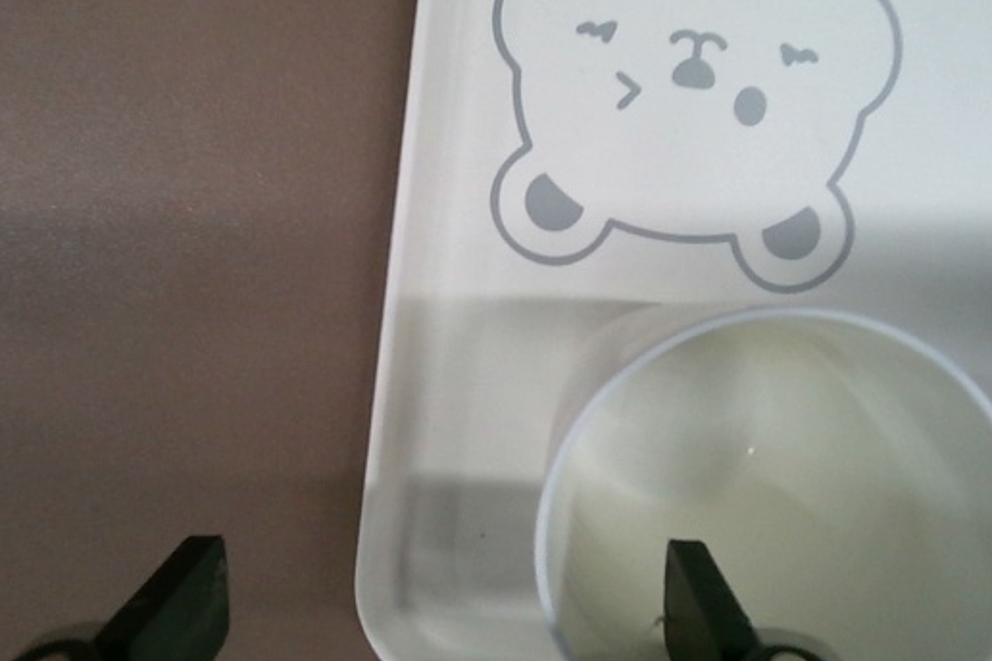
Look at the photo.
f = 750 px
Straight-line range from the fingertips to the tray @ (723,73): 6 inches.
The separation between the fingertips and the cup measures 4 inches.
